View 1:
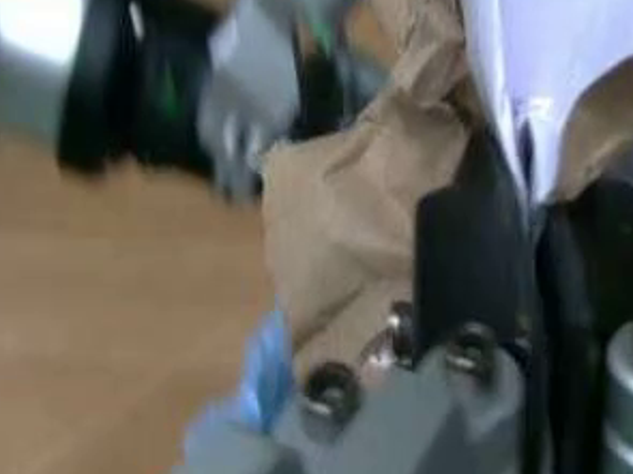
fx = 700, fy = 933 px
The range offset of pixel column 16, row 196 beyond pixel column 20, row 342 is 19.1 cm.
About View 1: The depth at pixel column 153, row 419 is 74.7 cm.
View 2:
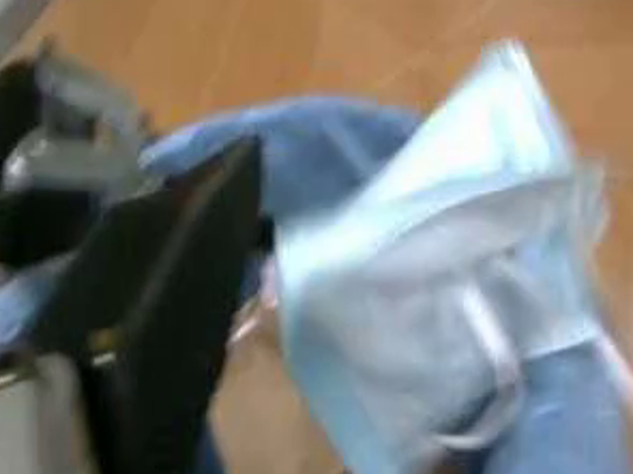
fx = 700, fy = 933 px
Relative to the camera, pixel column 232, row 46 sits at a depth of 107.4 cm.
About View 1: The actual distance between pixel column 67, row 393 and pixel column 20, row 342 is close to 10.8 cm.
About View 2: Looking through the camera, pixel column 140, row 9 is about 118.4 cm away.
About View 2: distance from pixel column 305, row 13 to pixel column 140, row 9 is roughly 28.1 cm
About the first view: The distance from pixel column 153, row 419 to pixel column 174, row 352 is 6.5 cm.
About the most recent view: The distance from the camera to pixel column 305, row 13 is 110.2 cm.
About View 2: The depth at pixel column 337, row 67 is 99.4 cm.
